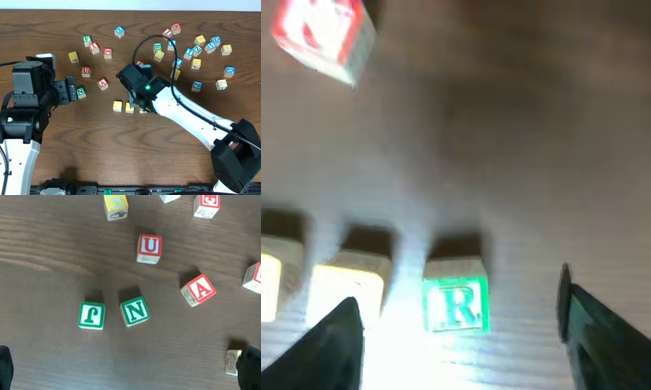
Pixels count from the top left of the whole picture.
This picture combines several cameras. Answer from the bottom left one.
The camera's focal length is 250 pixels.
Question: Whether the yellow cube @ [114, 205] is to the gripper's right.
Answer: nope

Question: wrist cam: the yellow cube @ [114, 205] above or below the jaws' center line, how far
Answer: Move 0.7 centimeters up.

Question: Advance the TCP 10 centimeters along its approach direction: would it remain short of the yellow cube @ [114, 205]?
Answer: yep

